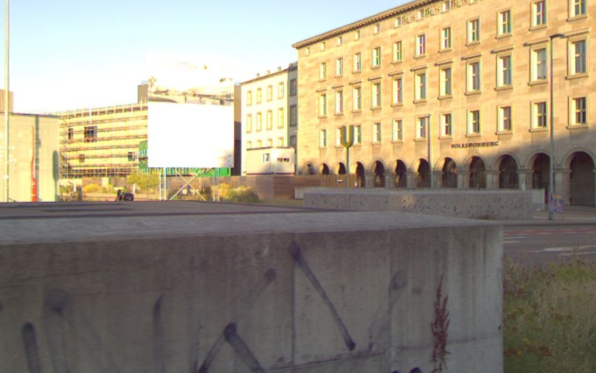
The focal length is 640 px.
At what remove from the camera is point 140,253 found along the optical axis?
2.49m

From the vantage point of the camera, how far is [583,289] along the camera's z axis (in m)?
7.11

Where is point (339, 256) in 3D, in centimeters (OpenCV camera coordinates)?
(19, 31, 300)

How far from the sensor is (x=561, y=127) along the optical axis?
5355 centimetres

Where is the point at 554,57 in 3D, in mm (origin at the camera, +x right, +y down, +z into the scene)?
(20902, -10155, 53980)

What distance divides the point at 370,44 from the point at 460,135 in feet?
56.4

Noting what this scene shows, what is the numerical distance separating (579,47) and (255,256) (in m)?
58.6

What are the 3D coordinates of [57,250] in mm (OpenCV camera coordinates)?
(-882, 225, 2314)

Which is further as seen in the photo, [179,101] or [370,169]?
[370,169]

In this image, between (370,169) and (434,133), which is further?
(370,169)

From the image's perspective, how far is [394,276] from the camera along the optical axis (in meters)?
3.17

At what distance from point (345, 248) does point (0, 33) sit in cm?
2034

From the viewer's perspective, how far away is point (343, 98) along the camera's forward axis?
78190mm

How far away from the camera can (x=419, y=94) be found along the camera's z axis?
67202mm

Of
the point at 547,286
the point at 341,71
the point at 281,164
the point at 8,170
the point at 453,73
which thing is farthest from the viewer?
the point at 341,71

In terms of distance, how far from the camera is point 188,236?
2630mm

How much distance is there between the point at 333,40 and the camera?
3142 inches

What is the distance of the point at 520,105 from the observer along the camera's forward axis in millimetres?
56832

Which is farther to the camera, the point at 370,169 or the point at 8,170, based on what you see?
the point at 370,169

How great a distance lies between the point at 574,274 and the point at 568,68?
49173 millimetres

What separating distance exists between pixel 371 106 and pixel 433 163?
37.5 feet

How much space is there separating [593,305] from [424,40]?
63017mm

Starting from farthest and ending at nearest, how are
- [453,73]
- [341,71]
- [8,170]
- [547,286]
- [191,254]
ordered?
[341,71]
[453,73]
[8,170]
[547,286]
[191,254]
